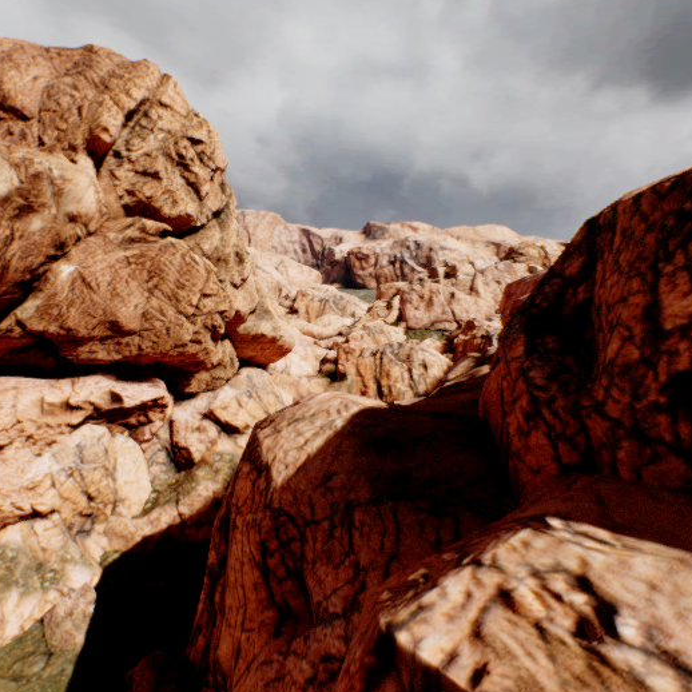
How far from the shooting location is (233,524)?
15756mm

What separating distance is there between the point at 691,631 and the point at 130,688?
2238 cm

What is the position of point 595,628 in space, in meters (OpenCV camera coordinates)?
(2.56, 2.90, 4.87)

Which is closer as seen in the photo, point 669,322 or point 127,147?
point 669,322

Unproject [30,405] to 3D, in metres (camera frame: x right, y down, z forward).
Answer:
(-18.53, 3.45, 24.09)

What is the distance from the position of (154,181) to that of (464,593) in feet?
109

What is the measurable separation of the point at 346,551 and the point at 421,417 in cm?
635

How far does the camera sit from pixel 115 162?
2915cm

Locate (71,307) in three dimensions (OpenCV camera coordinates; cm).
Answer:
(-1679, -234, 2485)

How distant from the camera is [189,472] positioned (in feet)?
108

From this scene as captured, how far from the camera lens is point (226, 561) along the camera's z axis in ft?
54.7

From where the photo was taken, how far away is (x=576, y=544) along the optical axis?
20.5 feet

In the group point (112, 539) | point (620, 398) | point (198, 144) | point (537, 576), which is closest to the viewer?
point (537, 576)

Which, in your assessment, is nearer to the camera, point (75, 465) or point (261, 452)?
point (261, 452)

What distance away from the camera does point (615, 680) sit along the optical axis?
4.30 metres

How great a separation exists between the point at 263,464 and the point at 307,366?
33.4m

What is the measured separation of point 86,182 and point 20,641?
25.3 metres

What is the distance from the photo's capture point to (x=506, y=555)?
20.9ft

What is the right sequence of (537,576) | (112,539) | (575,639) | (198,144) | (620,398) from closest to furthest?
1. (575,639)
2. (537,576)
3. (620,398)
4. (112,539)
5. (198,144)

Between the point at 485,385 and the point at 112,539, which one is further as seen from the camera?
the point at 112,539

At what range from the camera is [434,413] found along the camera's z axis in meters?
17.4

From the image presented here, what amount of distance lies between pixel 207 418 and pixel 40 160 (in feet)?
70.3

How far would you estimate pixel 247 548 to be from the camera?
46.5ft
